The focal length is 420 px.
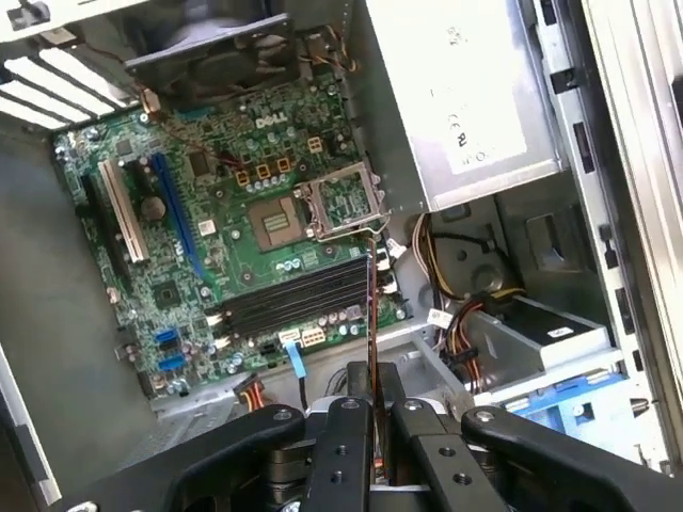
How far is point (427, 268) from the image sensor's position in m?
0.374

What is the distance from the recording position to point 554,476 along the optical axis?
8.8 centimetres

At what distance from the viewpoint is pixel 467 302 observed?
335 mm

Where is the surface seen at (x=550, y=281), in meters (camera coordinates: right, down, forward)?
(0.153, 0.015, 0.309)

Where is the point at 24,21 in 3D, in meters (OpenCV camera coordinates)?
(-0.151, -0.113, 0.198)

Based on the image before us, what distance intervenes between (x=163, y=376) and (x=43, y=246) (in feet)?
0.468

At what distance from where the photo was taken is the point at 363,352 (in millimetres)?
394

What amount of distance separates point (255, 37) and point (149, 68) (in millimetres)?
59

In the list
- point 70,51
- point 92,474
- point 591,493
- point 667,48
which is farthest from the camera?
point 92,474

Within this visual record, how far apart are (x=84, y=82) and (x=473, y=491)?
0.336 metres

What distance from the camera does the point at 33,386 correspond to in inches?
10.05

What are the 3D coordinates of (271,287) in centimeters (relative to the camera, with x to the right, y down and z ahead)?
(-6.1, 2.3, 36.2)

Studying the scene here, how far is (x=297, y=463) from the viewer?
104 millimetres

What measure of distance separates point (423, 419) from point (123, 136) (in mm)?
350

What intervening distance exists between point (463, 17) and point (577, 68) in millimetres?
64

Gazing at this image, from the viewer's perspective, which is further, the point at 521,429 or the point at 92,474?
the point at 92,474

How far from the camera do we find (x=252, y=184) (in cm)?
36.0

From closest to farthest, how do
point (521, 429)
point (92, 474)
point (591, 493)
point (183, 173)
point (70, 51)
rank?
point (591, 493)
point (521, 429)
point (70, 51)
point (92, 474)
point (183, 173)

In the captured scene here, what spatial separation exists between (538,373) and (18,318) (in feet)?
1.033

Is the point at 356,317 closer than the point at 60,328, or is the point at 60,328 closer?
the point at 60,328

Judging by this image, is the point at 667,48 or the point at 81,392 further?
the point at 81,392

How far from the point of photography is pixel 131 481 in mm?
80

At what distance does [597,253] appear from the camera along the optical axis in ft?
0.737
